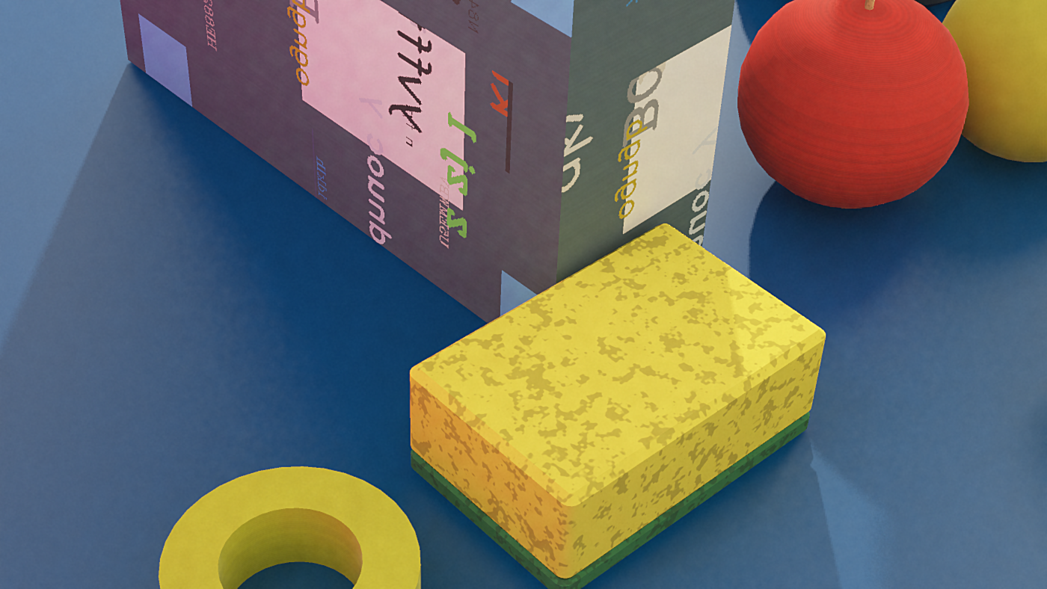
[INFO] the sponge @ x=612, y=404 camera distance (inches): 16.3
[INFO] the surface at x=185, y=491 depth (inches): 17.2
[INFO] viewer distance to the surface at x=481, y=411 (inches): 16.2
